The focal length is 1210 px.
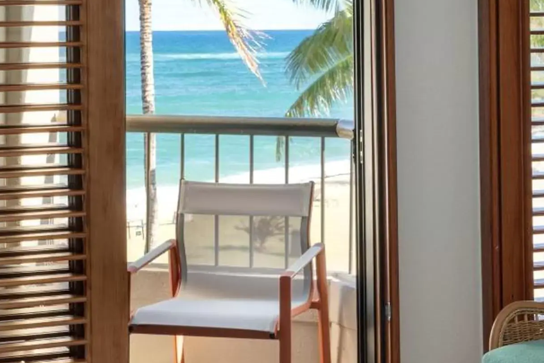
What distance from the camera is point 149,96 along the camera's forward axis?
7.85 meters

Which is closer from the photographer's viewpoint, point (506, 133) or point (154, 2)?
point (506, 133)

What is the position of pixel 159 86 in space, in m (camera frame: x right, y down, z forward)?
(-0.86, -0.73, 9.36)

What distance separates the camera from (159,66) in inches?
367

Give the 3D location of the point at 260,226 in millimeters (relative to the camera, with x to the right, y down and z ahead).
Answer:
(-48, 193, 5259)

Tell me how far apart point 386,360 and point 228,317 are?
730 millimetres

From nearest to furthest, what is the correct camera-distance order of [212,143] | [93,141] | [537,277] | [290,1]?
[93,141], [537,277], [290,1], [212,143]

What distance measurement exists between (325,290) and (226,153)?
416 centimetres

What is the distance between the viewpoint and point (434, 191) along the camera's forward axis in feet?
13.3

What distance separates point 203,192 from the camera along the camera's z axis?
4994 mm

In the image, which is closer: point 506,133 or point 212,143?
point 506,133

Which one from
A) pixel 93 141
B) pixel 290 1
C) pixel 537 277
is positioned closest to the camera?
pixel 93 141

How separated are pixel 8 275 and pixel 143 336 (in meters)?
1.84

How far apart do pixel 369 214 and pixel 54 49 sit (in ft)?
3.87

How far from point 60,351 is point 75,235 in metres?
0.34

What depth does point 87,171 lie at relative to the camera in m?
3.52

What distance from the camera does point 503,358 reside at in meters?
3.60

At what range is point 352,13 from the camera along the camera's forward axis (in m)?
4.10

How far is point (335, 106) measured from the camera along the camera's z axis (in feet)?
25.6

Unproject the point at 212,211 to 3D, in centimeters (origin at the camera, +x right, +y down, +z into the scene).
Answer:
(-24, 12, 498)

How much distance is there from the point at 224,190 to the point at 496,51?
4.67 feet

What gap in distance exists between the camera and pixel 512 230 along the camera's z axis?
409 cm

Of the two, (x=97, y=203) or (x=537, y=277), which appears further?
(x=537, y=277)
